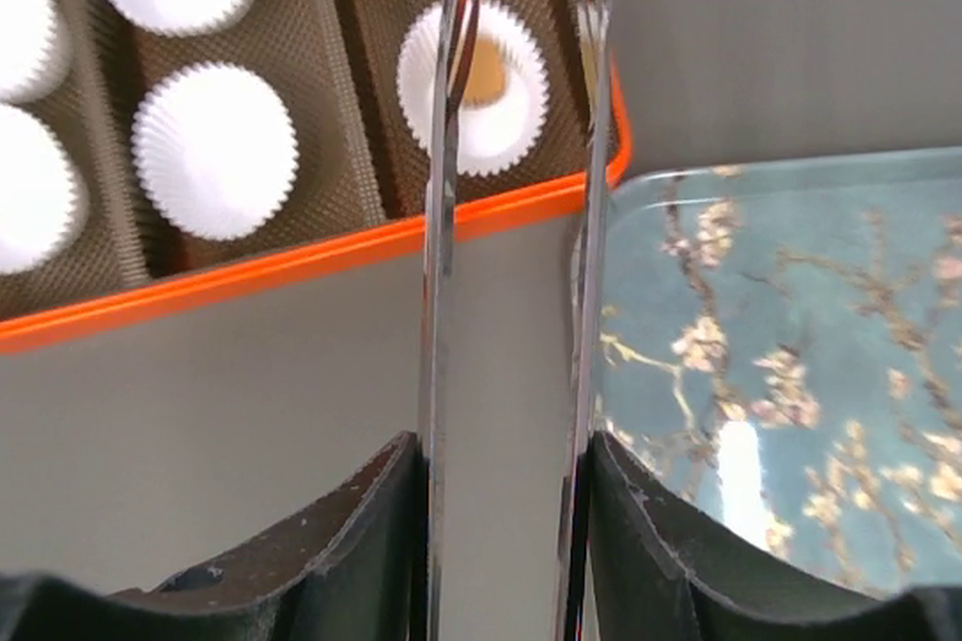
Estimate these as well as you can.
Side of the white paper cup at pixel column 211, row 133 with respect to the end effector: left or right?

Left

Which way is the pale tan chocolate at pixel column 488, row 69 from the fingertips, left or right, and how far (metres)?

Left 0.010 m

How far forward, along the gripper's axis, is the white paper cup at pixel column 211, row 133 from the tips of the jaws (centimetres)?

18.5 cm

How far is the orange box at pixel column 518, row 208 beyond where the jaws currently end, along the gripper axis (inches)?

5.9 in

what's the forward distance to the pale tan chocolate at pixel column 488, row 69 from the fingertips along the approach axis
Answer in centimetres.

21.1 cm

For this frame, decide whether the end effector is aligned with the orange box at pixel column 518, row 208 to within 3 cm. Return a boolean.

False

